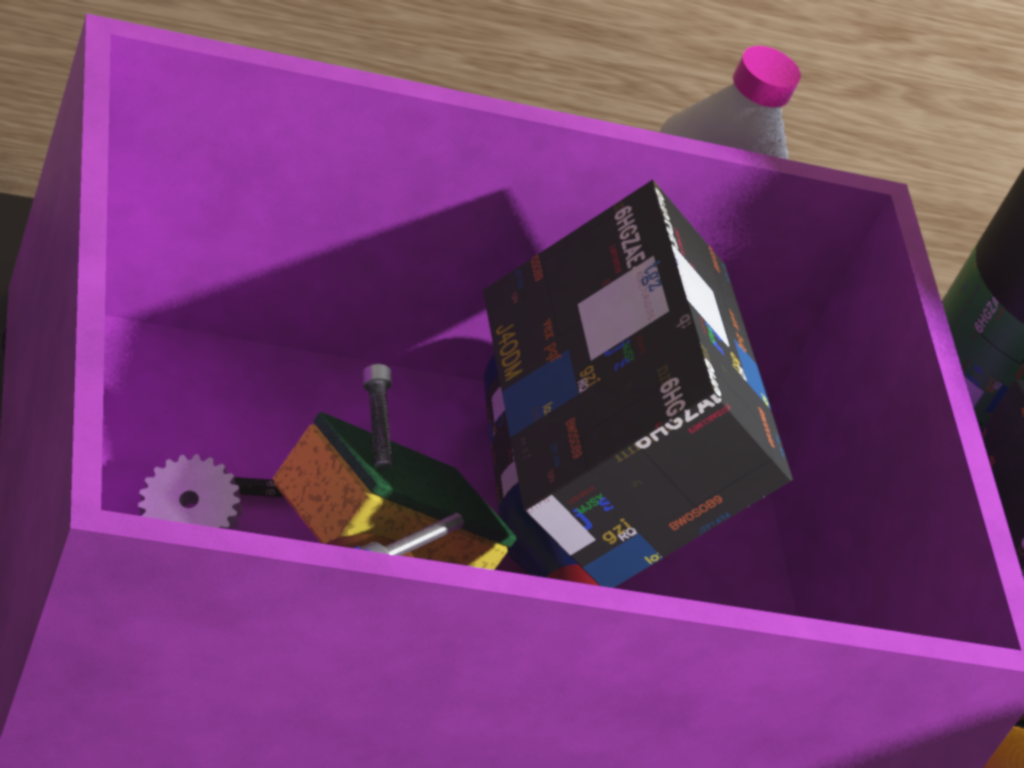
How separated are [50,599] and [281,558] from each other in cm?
8.7

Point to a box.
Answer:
[631, 389]

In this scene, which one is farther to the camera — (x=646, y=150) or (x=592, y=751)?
(x=646, y=150)

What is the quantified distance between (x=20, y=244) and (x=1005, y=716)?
20.92 inches

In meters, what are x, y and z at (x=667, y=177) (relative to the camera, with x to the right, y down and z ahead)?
(0.073, -0.097, 1.254)

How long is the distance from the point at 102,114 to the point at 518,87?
63.0 centimetres

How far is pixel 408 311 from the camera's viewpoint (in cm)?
130.1

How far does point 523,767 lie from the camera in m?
1.089

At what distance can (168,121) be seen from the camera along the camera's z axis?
1.202 m

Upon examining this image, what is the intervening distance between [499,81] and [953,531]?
65.1 cm

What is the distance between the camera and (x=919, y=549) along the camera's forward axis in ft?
3.884

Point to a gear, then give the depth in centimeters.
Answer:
(192, 489), 119.1 centimeters

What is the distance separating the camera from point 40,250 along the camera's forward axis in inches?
46.60

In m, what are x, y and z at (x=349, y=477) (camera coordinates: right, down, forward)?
(-0.070, 0.040, 1.153)

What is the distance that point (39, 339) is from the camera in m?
1.135

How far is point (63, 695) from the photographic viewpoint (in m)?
1.028

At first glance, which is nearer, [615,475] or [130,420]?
[615,475]

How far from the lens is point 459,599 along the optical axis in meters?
1.008

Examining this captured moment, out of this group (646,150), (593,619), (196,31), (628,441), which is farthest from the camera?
(196,31)
